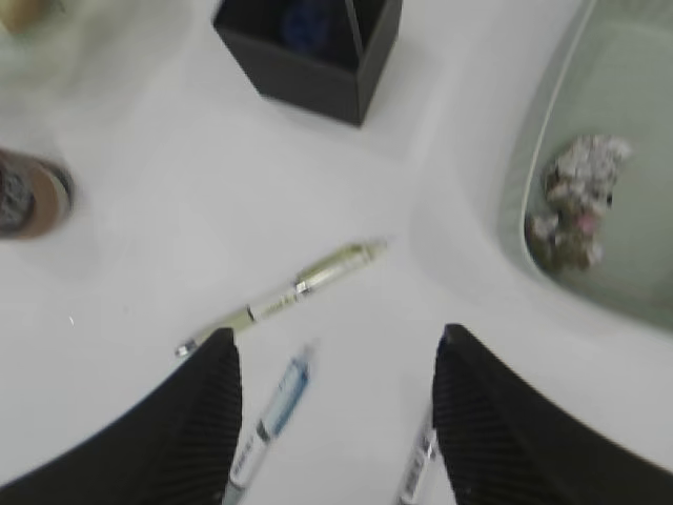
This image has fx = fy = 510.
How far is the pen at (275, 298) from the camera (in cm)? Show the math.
Real span ≈ 15.0 cm
Opposite edges: (176, 352), (384, 240)
Span in pixels = √((384 − 176)² + (352 − 240)²) = 236 px
Distance from the camera = focal length × real span / span in pixels = 510 × 15.0 / 236 = 32.4 cm
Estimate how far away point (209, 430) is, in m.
0.094
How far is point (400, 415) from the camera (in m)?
0.321
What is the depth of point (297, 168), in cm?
33.3
